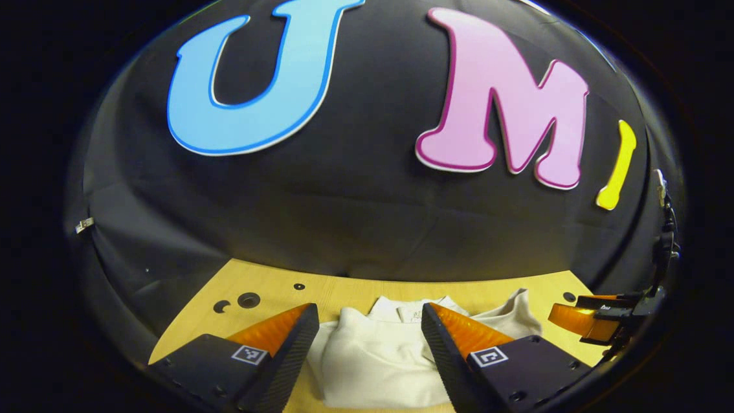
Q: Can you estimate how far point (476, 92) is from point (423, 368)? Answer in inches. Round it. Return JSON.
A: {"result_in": 18}
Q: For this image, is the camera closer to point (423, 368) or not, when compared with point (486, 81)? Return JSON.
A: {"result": false}
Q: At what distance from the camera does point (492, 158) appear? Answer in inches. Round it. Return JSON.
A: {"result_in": 9}
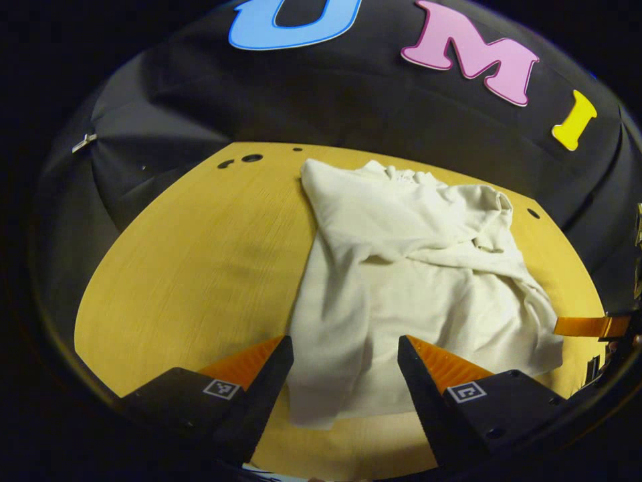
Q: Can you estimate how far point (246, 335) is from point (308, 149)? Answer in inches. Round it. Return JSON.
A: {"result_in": 20}
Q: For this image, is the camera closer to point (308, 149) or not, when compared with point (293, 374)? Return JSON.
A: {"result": false}
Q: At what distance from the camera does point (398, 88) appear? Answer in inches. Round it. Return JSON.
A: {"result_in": 13}
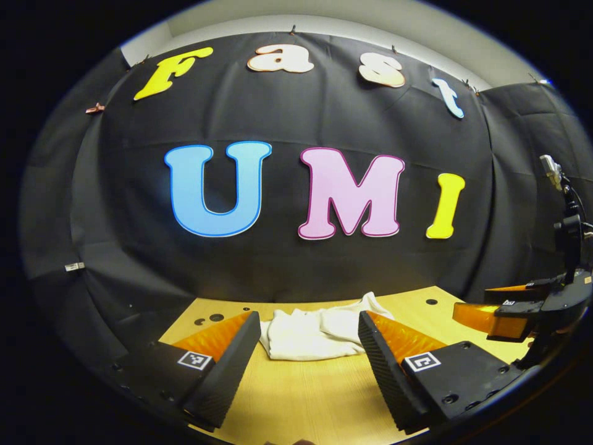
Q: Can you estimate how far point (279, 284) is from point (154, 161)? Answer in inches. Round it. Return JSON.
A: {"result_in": 26}
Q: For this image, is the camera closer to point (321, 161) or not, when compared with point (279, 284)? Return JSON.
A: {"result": true}
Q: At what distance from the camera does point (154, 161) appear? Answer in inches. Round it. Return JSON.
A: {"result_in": 20}
